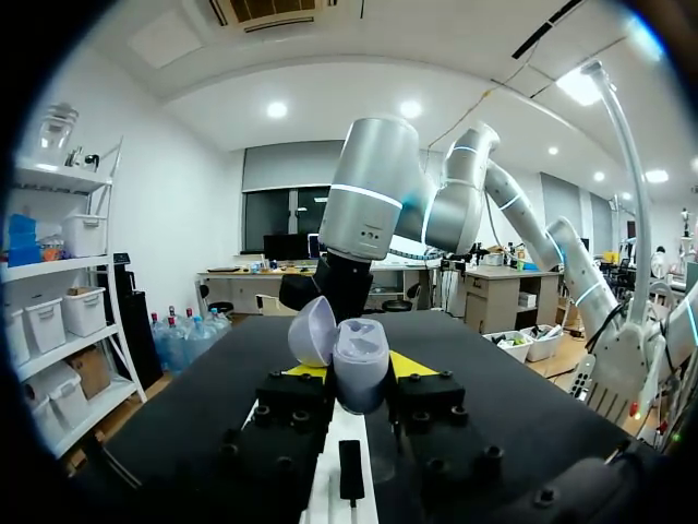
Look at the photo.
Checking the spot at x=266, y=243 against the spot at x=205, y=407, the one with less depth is the spot at x=205, y=407.
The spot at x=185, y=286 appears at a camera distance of 6.4 ft.
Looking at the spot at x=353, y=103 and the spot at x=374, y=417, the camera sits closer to the spot at x=374, y=417.
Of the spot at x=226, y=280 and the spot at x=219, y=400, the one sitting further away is the spot at x=226, y=280.
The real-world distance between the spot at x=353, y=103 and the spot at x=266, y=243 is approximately 5.9 ft.
